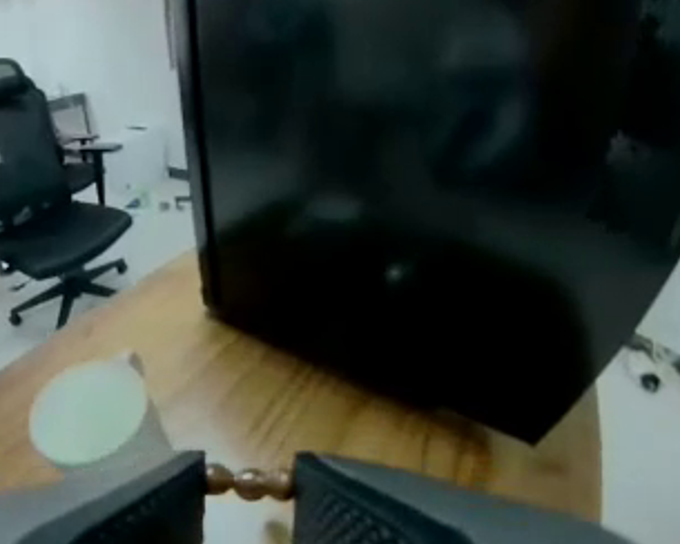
Which is nearer to us in this shot, the spoon at x=248, y=484 or the point at x=134, y=132? Answer in a sentence. In this photo, of the spoon at x=248, y=484 and the point at x=134, y=132, the one closer to the camera is the spoon at x=248, y=484.
Which is nearer to us in this shot, the point at x=471, y=433 or the point at x=88, y=43? Answer in a sentence. In this photo, of the point at x=471, y=433 and the point at x=88, y=43, the one closer to the camera is the point at x=471, y=433.
Which is nearer to us in this shot, the point at x=317, y=364 or the point at x=43, y=30? Answer in a sentence. In this photo, of the point at x=317, y=364 and the point at x=43, y=30, the one closer to the camera is the point at x=317, y=364.
Which is nearer to us in this shot, the point at x=23, y=14 or the point at x=547, y=215? Answer in a sentence. In this photo, of the point at x=23, y=14 and the point at x=547, y=215, the one closer to the camera is the point at x=547, y=215.
